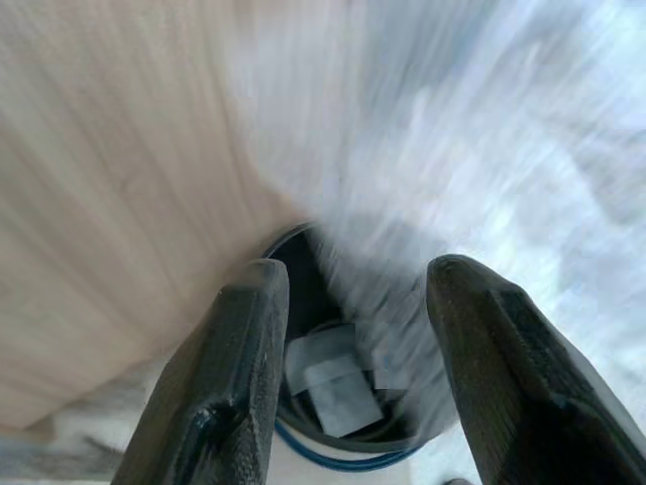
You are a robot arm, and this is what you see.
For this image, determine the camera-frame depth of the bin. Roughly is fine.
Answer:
26 inches.
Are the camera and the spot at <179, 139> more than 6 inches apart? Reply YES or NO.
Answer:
YES.
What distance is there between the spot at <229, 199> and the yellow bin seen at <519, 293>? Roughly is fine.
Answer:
There isn't a yellow bin in this view.
